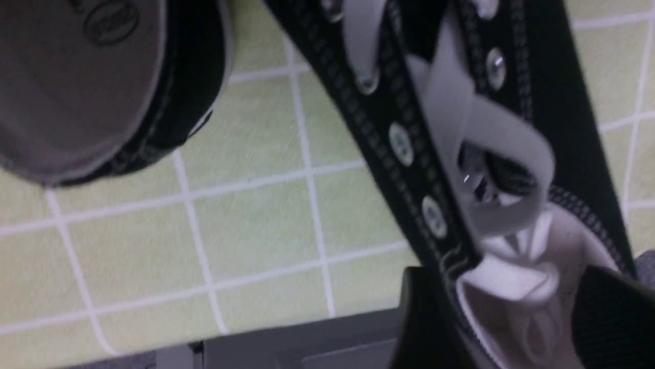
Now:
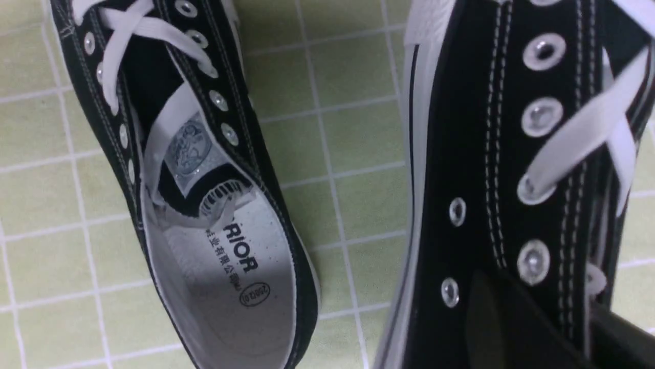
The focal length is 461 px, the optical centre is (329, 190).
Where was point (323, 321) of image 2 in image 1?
[237, 87]
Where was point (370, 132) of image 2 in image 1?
out of view
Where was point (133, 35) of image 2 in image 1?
out of view
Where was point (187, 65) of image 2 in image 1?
out of view
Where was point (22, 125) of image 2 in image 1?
out of view
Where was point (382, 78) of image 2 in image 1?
out of view
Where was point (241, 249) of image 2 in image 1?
out of view
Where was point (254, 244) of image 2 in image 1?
out of view
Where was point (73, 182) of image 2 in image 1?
out of view
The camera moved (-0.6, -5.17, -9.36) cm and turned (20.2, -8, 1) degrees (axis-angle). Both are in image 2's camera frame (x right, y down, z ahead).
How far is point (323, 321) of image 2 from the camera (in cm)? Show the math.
Same point in image 1: (237, 87)
Lens distortion: small
Without the rotation = (237, 87) rotated by (-20.2, 8, -1) degrees = (304, 253)
Parallax in y = 253 - 321 = -68 px
Pixels from centre = 253 - 190 = 63 px
Depth = (focal length · move down - pixels from centre · move ahead) / parallax = (461 · (-5.17) - 63 · (-9.36)) / (-68) = (-2383.37 - (-589.68)) / (-68) = -1793.69 / (-68) = 26.4 cm
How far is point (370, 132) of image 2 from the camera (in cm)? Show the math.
Same point in image 1: out of view, so can't triangulate
Depth ≈ 27.1 cm
